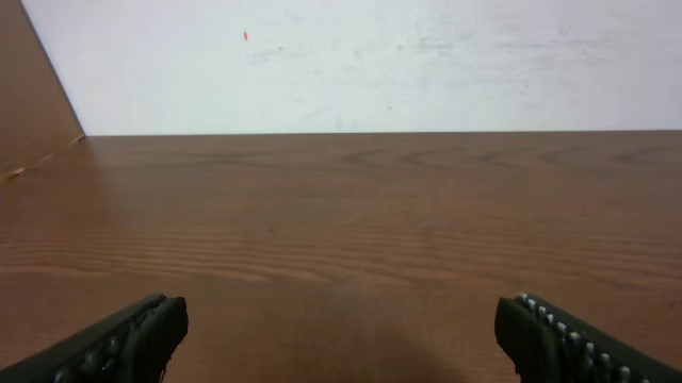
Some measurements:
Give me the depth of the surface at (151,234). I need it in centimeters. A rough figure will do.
40 cm
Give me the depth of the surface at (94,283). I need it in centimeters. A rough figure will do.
34 cm
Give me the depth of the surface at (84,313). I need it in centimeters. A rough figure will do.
31 cm
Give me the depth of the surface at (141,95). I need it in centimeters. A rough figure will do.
61 cm
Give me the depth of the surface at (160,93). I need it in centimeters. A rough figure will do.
60 cm
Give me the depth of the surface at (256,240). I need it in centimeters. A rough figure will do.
38 cm
